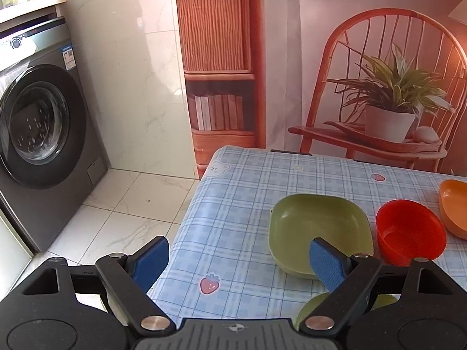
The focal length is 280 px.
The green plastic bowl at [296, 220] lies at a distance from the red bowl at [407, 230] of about 18.3 cm.
